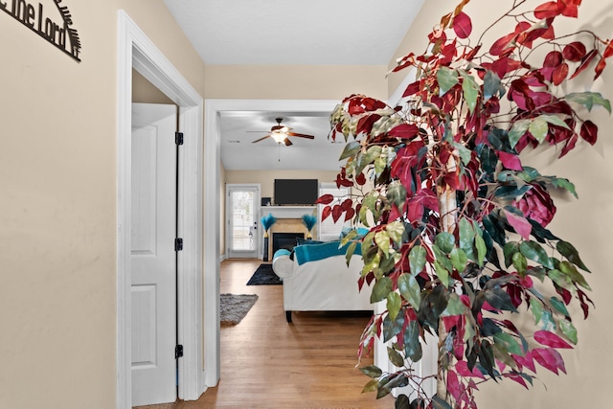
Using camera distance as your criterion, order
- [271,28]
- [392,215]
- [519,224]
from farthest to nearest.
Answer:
[271,28], [392,215], [519,224]

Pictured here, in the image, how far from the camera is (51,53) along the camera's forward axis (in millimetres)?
1001

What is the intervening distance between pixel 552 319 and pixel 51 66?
1488mm

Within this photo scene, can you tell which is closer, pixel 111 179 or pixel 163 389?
pixel 111 179

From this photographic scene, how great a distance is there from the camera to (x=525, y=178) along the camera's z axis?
2.45 ft

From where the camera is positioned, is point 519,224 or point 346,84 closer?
point 519,224

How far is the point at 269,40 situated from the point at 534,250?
6.79ft

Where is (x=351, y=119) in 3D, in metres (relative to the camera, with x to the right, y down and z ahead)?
(0.14, -0.26, 1.02)

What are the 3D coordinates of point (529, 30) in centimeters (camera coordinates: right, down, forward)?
(48, -38, 72)

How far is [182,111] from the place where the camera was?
238 cm

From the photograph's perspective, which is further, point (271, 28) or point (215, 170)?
point (215, 170)

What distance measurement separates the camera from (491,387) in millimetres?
1246

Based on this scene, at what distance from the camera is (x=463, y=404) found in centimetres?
119

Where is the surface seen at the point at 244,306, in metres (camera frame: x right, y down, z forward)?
(-0.83, 1.37, 4.43)

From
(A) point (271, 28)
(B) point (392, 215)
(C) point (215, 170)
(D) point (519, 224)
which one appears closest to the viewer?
(D) point (519, 224)

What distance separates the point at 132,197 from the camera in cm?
227

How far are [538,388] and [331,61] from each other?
91.0 inches

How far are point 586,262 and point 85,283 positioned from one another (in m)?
1.53

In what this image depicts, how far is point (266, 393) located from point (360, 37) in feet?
8.45

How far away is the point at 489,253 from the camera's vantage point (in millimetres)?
844

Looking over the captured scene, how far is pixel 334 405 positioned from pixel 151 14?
2.60 m

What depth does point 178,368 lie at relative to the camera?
2.35 meters

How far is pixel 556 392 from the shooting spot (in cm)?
96
